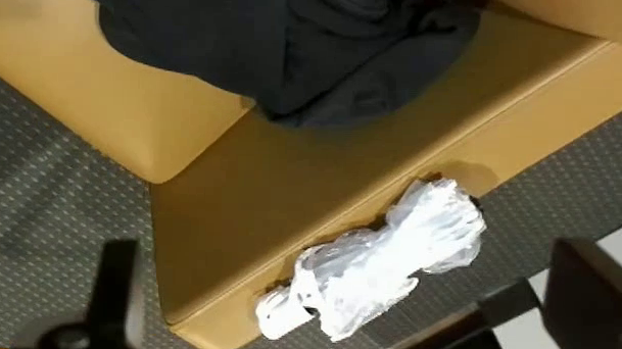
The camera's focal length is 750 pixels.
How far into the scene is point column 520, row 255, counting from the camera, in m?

2.05 m

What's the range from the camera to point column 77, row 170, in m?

1.59 m

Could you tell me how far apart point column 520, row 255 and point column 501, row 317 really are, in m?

0.21 m

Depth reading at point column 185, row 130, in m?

1.03 m

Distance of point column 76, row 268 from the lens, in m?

1.77 m

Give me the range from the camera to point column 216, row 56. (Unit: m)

0.77 m

